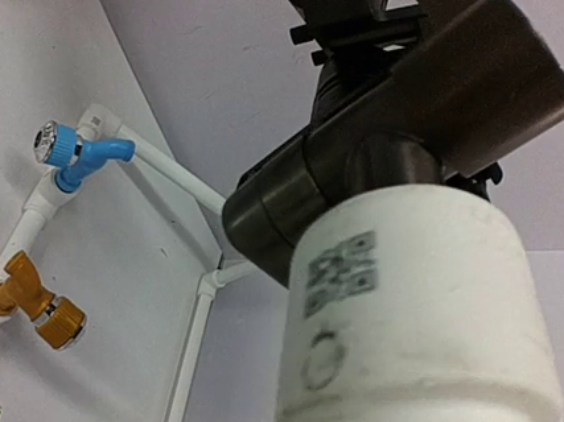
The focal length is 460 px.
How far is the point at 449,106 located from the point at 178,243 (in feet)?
2.429

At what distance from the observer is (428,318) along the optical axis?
0.044 metres

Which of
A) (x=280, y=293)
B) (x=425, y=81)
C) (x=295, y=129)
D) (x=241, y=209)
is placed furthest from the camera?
(x=280, y=293)

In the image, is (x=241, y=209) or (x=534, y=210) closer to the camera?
(x=241, y=209)

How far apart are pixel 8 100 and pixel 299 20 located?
38.7cm

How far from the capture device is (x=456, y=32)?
0.079 metres

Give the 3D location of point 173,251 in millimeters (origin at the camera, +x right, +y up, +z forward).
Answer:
(-185, -68, 762)

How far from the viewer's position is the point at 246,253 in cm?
11.0

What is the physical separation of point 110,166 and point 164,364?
1.078 ft

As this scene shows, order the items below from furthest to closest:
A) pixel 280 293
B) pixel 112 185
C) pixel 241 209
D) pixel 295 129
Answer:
pixel 280 293 → pixel 295 129 → pixel 112 185 → pixel 241 209

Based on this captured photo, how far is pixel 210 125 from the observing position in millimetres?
748

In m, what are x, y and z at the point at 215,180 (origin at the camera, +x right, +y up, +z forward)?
(-0.122, 0.058, 0.836)

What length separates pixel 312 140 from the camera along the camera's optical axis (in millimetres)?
98

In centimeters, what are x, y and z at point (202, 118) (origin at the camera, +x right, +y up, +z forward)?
(-13.1, 15.6, 74.0)

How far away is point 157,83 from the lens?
699 millimetres

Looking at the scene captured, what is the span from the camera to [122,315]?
23.67 inches

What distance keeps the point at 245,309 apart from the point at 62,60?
598 mm

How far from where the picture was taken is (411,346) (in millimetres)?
42

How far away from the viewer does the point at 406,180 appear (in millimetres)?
72

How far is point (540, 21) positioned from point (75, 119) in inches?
25.04

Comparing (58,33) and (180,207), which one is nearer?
(58,33)

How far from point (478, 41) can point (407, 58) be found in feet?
0.052

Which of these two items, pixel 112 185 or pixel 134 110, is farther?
pixel 134 110
